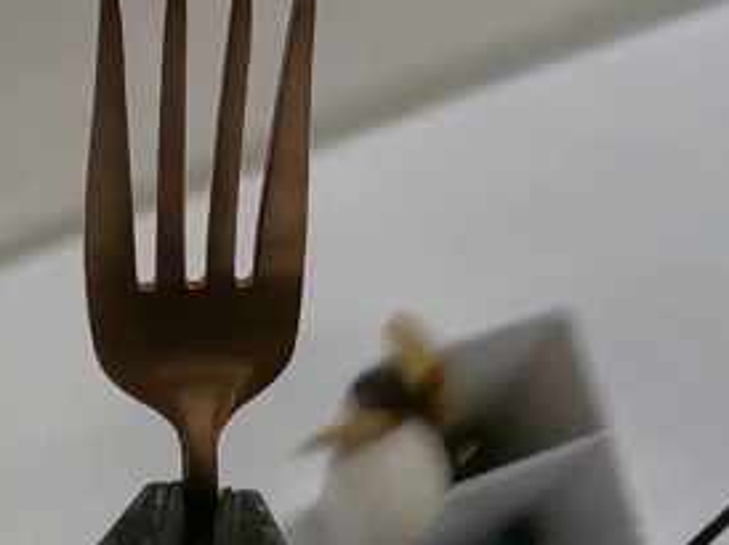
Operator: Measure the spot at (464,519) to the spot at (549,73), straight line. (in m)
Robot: ~0.308 meters
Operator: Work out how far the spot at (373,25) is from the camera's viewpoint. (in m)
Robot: ~0.549 meters
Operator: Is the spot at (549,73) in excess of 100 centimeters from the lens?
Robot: no
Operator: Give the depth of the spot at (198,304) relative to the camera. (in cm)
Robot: ~13.3 centimeters
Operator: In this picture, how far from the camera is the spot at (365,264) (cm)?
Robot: ~54.6 centimeters
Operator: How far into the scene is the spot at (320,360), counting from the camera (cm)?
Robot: ~51.6 centimeters
